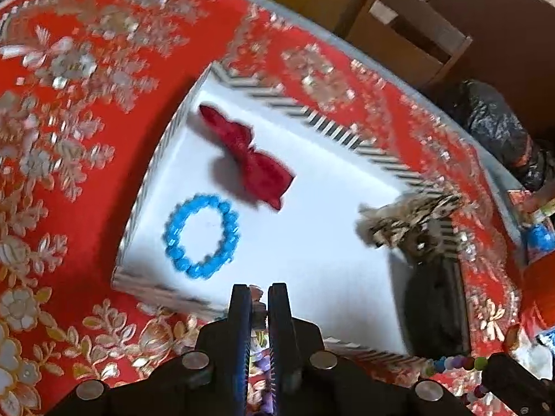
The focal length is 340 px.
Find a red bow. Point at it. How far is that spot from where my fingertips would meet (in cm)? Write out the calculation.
Where the fingertips would meet: at (260, 295), depth: about 13.1 cm
Red bow: at (265, 177), depth: about 26.7 cm
Forward = object depth - fingertip depth = 26.7 - 13.1 = 13.6 cm
Right of the fingertips: about 0.3 cm
Down from the fingertips: about -5.7 cm
Straight-line distance = sqrt(forward^2 + right^2 + down^2) = sqrt(13.6^2 + 0.3^2 + (-5.7)^2) = 14.7 cm
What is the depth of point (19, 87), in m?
0.24
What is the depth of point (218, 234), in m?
0.25
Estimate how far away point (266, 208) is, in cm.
29.0
